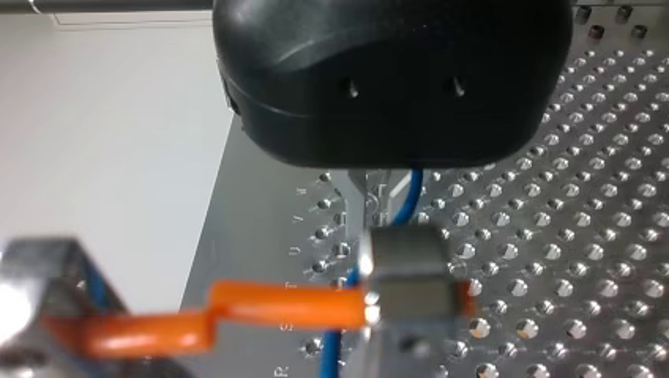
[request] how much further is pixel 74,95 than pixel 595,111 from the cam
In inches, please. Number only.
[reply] 3.7
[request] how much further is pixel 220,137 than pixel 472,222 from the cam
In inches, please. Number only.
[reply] 3.9
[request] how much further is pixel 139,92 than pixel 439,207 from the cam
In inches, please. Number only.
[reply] 5.4
